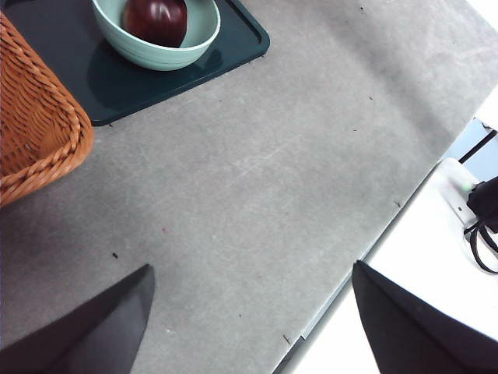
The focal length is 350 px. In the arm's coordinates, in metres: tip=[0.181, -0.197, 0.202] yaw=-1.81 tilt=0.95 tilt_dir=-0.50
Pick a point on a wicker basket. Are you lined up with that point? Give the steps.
Wicker basket: pixel (45, 128)
Where the gripper would land if it went straight down: (176, 344)
Error right in the image ≈ -0.119 m
Error up in the image ≈ 0.137 m
Image right, in the arm's axes = (cos(yaw), sin(yaw)) = (cos(-1.81), sin(-1.81)) = (-0.237, -0.972)
Image up, in the arm's axes = (-sin(yaw), cos(yaw)) = (0.972, -0.237)
Move = error right × image right + error up × image up = -0.119 × (-0.237, -0.972) + 0.137 × (0.972, -0.237) = (0.161, 0.083) m
Target = tip + move = (0.181, -0.197) + (0.161, 0.083) = (0.342, -0.114) m
Length of the move = √(0.161² + 0.083²) = 0.181 m
Lined up (within 0.02 m)? 0.181 ≥ 0.02, so no
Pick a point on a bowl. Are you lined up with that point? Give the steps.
Bowl: pixel (144, 54)
Where the gripper would land if it went straight down: (176, 344)
Error right in the image ≈ -0.063 m
Error up in the image ≈ 0.231 m
Image right, in the arm's axes = (cos(yaw), sin(yaw)) = (cos(-1.81), sin(-1.81)) = (-0.237, -0.972)
Image up, in the arm's axes = (-sin(yaw), cos(yaw)) = (0.972, -0.237)
Move = error right × image right + error up × image up = -0.063 × (-0.237, -0.972) + 0.231 × (0.972, -0.237) = (0.239, 0.006) m
Target = tip + move = (0.181, -0.197) + (0.239, 0.006) = (0.420, -0.191) m
Length of the move = √(0.239² + 0.006²) = 0.239 m
Lined up (within 0.02 m)? 0.239 ≥ 0.02, so no
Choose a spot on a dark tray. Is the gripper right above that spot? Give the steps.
Dark tray: pixel (111, 87)
Where the gripper would land if it went straight down: (176, 344)
Error right in the image ≈ -0.089 m
Error up in the image ≈ 0.220 m
Image right, in the arm's axes = (cos(yaw), sin(yaw)) = (cos(-1.81), sin(-1.81)) = (-0.237, -0.972)
Image up, in the arm's axes = (-sin(yaw), cos(yaw)) = (0.972, -0.237)
Move = error right × image right + error up × image up = -0.089 × (-0.237, -0.972) + 0.220 × (0.972, -0.237) = (0.235, 0.034) m
Target = tip + move = (0.181, -0.197) + (0.235, 0.034) = (0.416, -0.163) m
Length of the move = √(0.235² + 0.034²) = 0.237 m
Lined up (within 0.02 m)? 0.237 ≥ 0.02, so no
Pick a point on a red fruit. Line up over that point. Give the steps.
Red fruit: pixel (156, 21)
Where the gripper would land if it went straight down: (176, 344)
Error right in the image ≈ -0.058 m
Error up in the image ≈ 0.268 m
Image right, in the arm's axes = (cos(yaw), sin(yaw)) = (cos(-1.81), sin(-1.81)) = (-0.237, -0.972)
Image up, in the arm's axes = (-sin(yaw), cos(yaw)) = (0.972, -0.237)
Move = error right × image right + error up × image up = -0.058 × (-0.237, -0.972) + 0.268 × (0.972, -0.237) = (0.274, -0.007) m
Target = tip + move = (0.181, -0.197) + (0.274, -0.007) = (0.455, -0.204) m
Length of the move = √(0.274² + (-0.007)²) = 0.274 m
Lined up before moving (within 0.02 m)? 0.274 ≥ 0.02, so no
